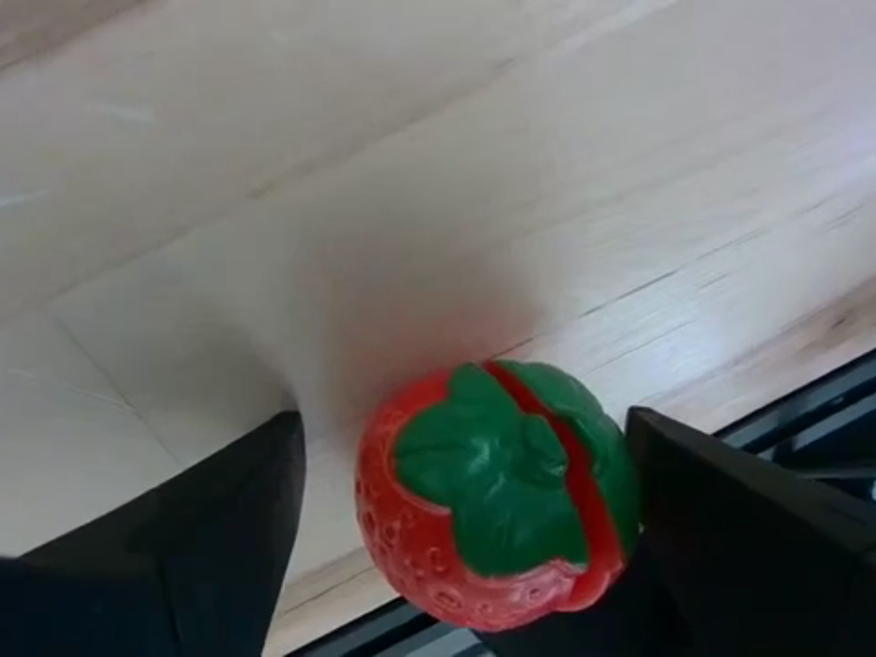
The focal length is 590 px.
I'd like the distance from the camera to the strawberry. Answer in cm. Reply in plain English.
Answer:
About 8.6 cm.
Am I right that the strawberry is wider than 2.3 cm? (yes/no)
Answer:
Yes
